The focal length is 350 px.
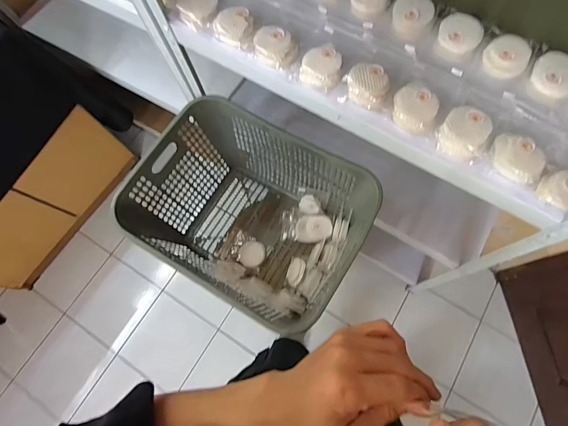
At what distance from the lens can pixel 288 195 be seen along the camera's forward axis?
1.18 metres

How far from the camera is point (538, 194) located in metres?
0.55

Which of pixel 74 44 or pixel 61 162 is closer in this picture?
pixel 74 44

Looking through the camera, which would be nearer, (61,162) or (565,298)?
(565,298)

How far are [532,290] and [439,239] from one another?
21.94 inches

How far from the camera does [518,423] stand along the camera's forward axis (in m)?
1.36

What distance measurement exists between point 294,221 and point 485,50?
0.69 metres

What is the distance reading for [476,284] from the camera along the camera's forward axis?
4.730 ft

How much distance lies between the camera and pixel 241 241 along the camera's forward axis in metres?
1.15

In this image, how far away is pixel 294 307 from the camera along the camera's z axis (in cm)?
102.9

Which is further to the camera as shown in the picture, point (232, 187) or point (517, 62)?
point (232, 187)

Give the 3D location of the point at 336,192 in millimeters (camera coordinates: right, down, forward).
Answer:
(155, -62, 1015)

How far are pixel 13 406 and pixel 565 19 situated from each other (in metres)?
2.24

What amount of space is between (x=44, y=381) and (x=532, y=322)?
6.644 ft

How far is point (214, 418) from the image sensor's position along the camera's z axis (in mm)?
351

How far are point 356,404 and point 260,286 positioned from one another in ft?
2.62

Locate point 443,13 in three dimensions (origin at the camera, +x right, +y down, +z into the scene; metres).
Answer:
(0.314, -0.391, 0.656)

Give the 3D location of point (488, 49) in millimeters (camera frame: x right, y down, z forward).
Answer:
(389, -311, 634)

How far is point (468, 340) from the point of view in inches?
56.91

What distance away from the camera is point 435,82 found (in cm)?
63.6

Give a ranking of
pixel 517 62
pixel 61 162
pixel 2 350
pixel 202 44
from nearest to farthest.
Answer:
pixel 517 62 → pixel 202 44 → pixel 61 162 → pixel 2 350

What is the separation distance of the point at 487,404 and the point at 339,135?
1254 mm

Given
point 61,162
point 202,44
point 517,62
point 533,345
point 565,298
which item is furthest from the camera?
point 61,162
